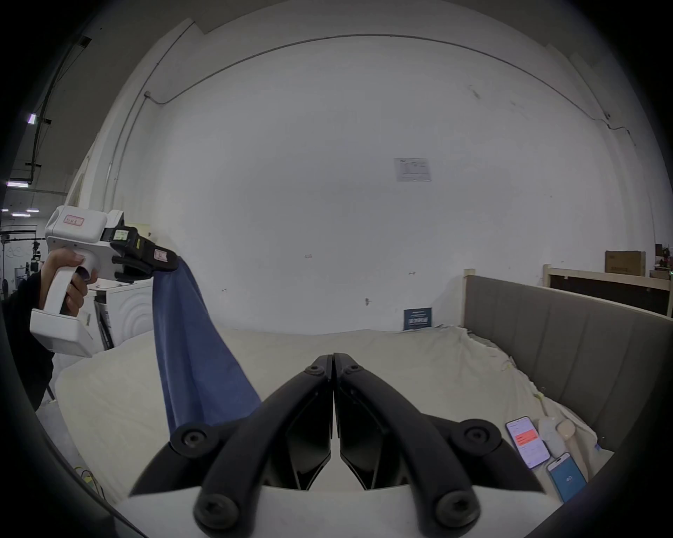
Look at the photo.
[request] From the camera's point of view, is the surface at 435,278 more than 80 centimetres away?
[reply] Yes
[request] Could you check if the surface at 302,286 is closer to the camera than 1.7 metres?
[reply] Yes
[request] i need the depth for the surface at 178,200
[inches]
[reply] 51.2 inches
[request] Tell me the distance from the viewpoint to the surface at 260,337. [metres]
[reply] 1.081 metres
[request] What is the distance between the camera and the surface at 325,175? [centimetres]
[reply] 114.0 centimetres
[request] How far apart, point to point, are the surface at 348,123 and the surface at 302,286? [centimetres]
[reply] 111.7 centimetres
